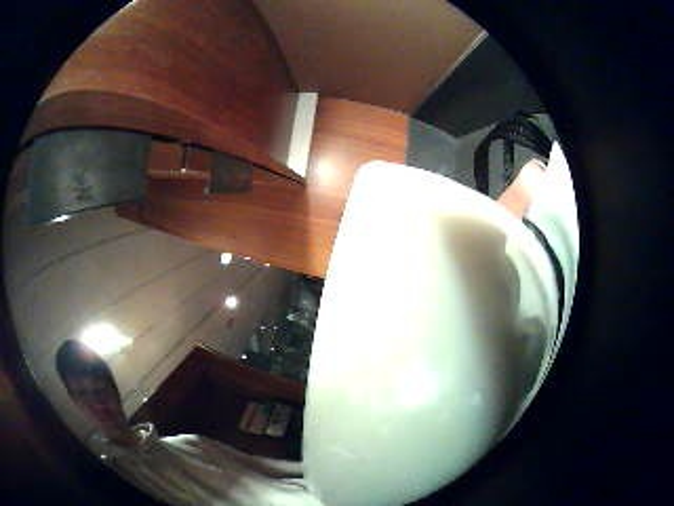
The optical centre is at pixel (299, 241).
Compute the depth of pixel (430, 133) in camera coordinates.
~399 millimeters

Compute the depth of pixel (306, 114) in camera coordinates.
~454 millimeters

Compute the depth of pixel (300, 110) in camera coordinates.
~452 millimeters

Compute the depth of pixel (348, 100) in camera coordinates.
~433 millimeters

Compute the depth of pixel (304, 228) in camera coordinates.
~614 millimeters

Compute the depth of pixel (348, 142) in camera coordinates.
~485 millimeters

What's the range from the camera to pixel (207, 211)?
~739 millimeters

